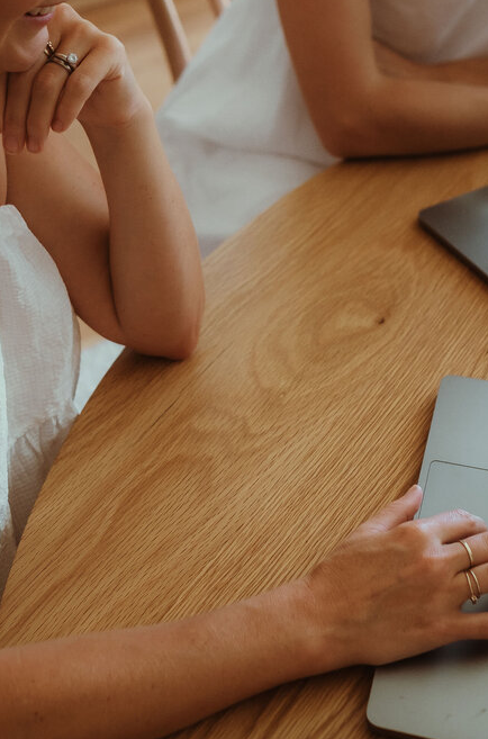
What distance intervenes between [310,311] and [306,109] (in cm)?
62

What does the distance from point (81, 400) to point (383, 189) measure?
3.74ft

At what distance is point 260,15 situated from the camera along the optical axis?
64.1 inches

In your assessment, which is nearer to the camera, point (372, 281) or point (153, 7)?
point (372, 281)

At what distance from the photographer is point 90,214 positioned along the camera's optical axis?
1088 millimetres

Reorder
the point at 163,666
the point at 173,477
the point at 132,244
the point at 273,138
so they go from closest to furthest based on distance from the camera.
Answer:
the point at 163,666, the point at 173,477, the point at 132,244, the point at 273,138

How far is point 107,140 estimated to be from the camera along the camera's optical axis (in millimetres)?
1022

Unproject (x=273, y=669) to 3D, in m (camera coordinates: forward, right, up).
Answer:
(0.73, 0.02, -0.19)

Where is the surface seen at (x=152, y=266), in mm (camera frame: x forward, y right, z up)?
(1020, -82, 93)

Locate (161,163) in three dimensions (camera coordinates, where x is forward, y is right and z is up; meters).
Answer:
(1.06, -0.08, 0.19)

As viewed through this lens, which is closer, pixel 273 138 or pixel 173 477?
pixel 173 477

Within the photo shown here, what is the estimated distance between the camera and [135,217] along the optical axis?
104cm

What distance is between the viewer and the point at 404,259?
1085mm

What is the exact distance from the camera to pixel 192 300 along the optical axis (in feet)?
3.33

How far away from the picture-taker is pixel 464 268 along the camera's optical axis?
1.07 metres

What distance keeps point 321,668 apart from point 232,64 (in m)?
1.09

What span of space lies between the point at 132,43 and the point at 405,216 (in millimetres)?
2162

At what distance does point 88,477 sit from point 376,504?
22 centimetres

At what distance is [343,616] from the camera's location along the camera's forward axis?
29.6 inches

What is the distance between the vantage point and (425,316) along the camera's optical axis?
102cm

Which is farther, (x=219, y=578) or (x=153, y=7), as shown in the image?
(x=153, y=7)

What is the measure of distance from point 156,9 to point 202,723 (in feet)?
3.94

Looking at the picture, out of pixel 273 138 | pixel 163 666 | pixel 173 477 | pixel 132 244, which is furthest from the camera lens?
pixel 273 138
